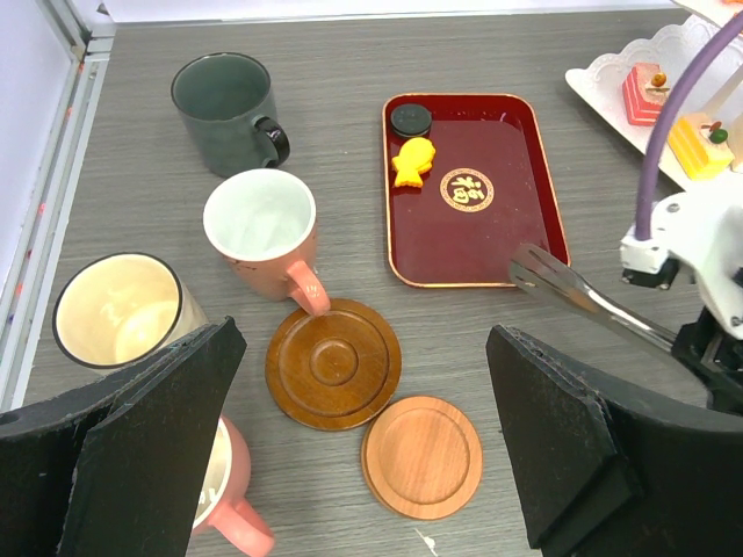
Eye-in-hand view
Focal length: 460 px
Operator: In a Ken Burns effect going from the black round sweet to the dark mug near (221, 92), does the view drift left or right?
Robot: left
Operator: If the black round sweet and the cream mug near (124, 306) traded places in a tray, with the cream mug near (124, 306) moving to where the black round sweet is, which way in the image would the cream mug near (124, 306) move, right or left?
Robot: right
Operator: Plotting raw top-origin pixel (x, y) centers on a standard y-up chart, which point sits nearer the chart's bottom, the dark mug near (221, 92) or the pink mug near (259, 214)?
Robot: the dark mug
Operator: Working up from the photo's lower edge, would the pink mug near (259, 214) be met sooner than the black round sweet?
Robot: yes
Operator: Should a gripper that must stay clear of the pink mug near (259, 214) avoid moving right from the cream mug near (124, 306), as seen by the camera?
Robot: yes
